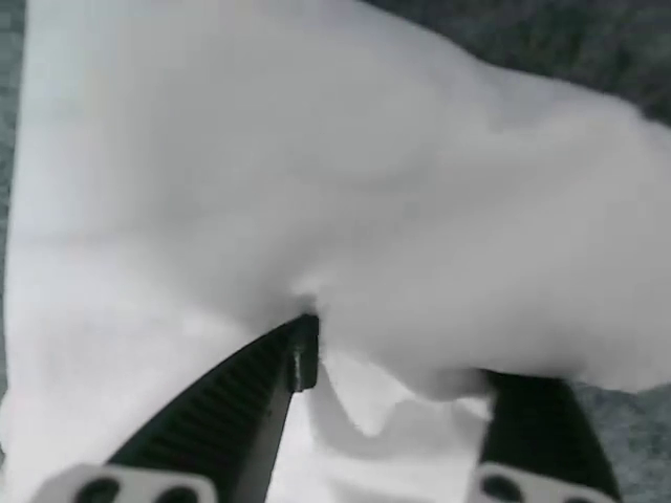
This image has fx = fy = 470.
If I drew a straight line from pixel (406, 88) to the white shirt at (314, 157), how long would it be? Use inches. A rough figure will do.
Somewhere around 1 in.
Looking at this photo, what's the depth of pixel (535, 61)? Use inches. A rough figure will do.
3 in.
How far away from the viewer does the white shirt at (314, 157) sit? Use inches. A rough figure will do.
It's 4 in away.
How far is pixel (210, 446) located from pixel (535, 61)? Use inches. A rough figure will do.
Somewhere around 4 in.
